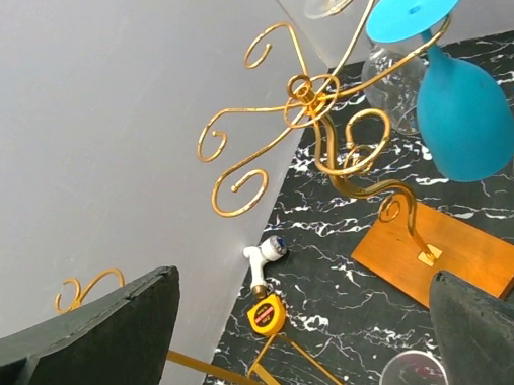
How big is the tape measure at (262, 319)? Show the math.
Actual size ≈ 6.1 cm
Edge pixels: (251, 327), (283, 307)
Size in the image = √((283 - 251)² + (327 - 307)²) = 38 px
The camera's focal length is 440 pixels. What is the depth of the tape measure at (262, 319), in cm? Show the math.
Depth = focal length · actual size / size in the image = 440 · 6.1 / 38 = 70.6 cm
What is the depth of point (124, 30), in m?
0.609
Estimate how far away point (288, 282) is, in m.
0.722
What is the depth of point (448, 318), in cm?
12.9
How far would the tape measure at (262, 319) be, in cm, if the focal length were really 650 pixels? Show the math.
Depth = focal length · actual size / size in the image = 650 · 6.1 / 38 = 104.3 cm
